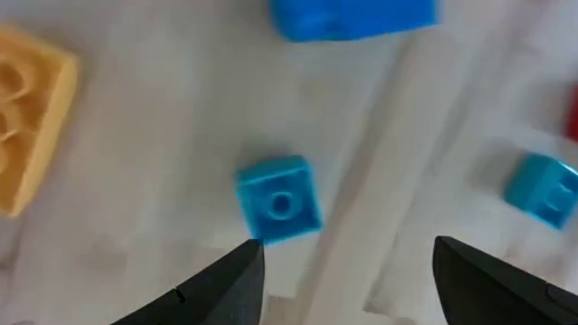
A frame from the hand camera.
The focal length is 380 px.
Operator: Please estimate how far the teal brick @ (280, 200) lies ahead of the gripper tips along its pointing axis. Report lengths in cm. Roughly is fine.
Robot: 6
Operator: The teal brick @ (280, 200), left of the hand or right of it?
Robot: left
